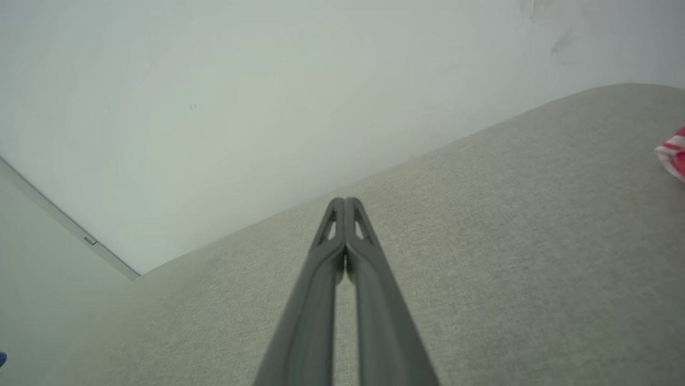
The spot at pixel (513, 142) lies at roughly 33.3 centimeters from the camera.
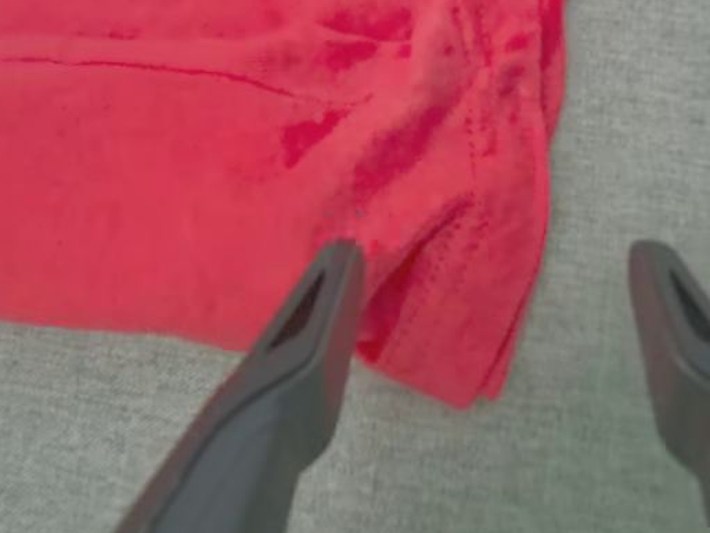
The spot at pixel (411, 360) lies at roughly 13.4 centimeters from the camera.
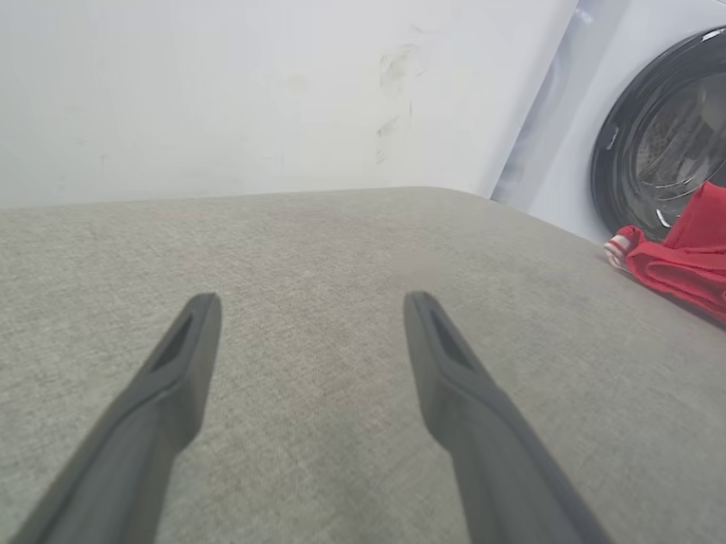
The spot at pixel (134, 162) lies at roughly 45.8 centimeters from the camera.
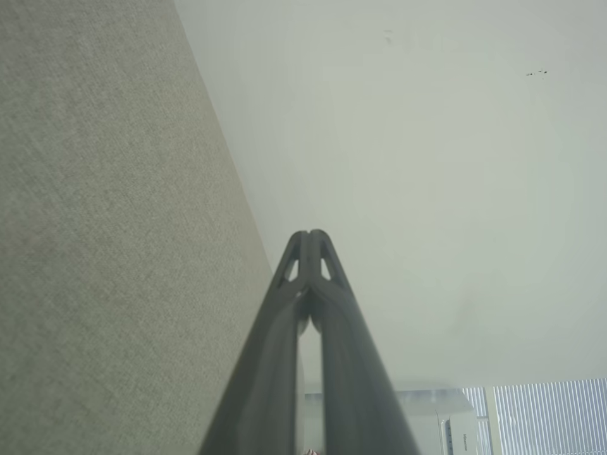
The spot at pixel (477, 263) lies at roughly 76.5 centimeters from the camera.
